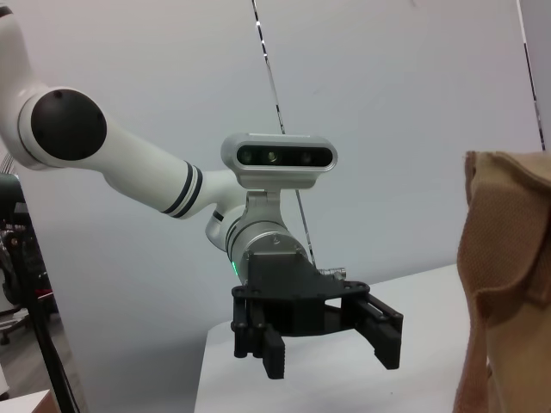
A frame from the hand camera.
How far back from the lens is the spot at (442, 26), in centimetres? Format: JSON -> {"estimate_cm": 82.4}
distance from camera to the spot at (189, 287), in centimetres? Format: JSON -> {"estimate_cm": 86.1}
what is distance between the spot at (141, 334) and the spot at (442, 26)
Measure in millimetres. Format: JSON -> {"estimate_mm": 692}
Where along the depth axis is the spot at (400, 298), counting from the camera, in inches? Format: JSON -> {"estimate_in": 31.6}
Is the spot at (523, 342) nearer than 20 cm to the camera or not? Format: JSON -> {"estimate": false}
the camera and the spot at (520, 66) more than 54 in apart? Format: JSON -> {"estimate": false}
